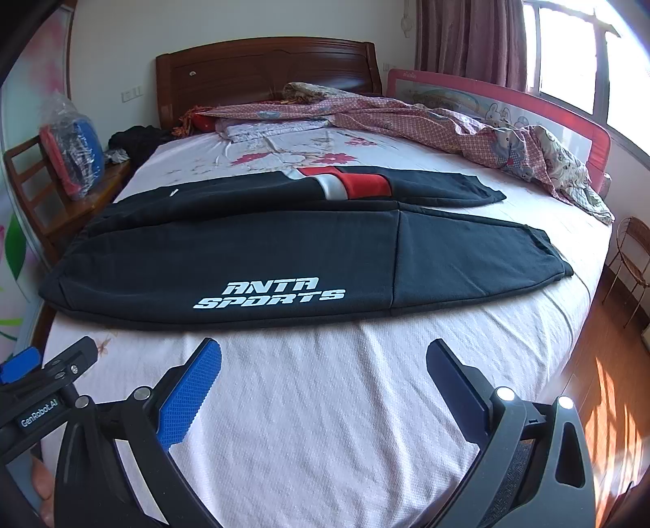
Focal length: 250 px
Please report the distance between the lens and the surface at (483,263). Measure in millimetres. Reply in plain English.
The surface at (483,263) has a depth from the camera of 286 millimetres.
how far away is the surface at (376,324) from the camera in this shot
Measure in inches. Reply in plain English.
Along the camera's viewing axis, the surface at (376,324) is 9.0 inches out.
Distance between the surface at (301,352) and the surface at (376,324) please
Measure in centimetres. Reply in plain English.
Between the surface at (301,352) and the surface at (376,324), the distance is 7.5 centimetres.
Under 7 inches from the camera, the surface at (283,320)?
No.
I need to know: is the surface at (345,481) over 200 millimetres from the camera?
No.
